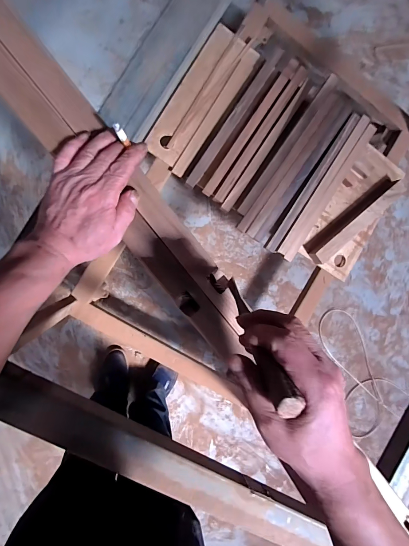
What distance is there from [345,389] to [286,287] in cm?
55.2

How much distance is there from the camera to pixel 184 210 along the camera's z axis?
1.094 metres

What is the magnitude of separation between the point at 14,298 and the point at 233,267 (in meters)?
0.931

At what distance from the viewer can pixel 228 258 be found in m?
1.145

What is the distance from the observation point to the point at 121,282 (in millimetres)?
1079

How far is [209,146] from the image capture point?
89.9 cm

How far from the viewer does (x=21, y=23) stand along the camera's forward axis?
31.9 cm

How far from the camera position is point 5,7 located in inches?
12.31

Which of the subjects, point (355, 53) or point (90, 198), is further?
point (355, 53)

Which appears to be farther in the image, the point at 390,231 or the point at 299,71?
the point at 390,231

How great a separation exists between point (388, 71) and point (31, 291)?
4.925 feet

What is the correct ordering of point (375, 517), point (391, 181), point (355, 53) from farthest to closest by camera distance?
point (355, 53)
point (391, 181)
point (375, 517)

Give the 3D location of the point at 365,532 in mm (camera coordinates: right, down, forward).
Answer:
(117, 189, 216)

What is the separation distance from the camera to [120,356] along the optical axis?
1073 mm

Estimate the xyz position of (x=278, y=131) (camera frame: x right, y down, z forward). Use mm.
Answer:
(227, -434, 910)

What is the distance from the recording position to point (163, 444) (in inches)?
16.23

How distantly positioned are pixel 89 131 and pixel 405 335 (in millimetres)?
1427

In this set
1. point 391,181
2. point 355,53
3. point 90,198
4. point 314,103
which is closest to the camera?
point 90,198

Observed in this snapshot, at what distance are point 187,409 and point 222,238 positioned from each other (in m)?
0.674

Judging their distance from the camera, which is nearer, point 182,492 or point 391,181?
point 182,492

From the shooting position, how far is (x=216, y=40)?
0.881 meters

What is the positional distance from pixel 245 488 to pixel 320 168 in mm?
849

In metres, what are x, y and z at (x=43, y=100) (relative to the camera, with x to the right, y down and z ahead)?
(-0.177, -0.189, 0.325)
